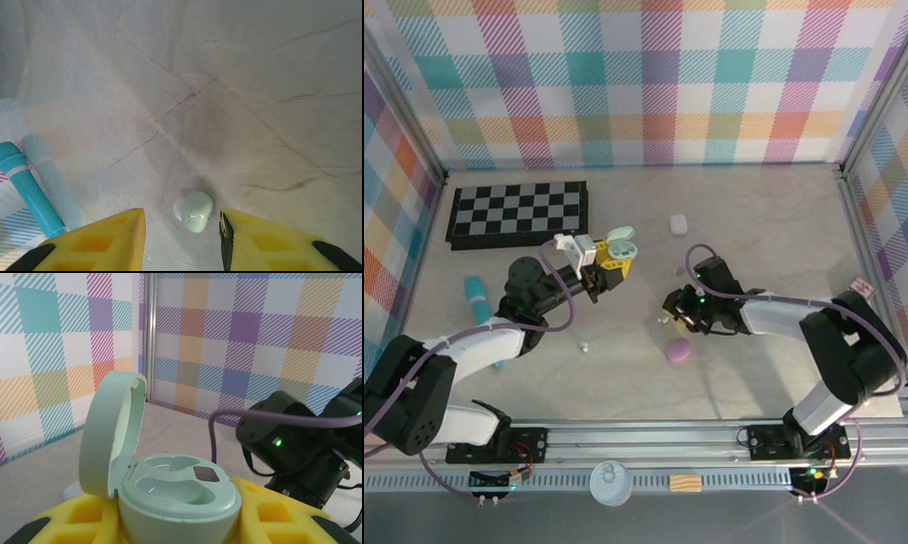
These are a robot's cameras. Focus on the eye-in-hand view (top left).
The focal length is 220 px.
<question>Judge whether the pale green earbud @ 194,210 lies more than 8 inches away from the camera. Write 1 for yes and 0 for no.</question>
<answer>0</answer>
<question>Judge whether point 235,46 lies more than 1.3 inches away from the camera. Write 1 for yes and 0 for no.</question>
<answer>1</answer>
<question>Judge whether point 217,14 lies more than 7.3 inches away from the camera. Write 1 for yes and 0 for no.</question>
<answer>0</answer>
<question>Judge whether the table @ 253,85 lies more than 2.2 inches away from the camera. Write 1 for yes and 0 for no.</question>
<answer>1</answer>
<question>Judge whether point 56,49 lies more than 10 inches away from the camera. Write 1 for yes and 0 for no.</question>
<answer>0</answer>
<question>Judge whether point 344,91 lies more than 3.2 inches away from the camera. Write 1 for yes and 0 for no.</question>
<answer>0</answer>
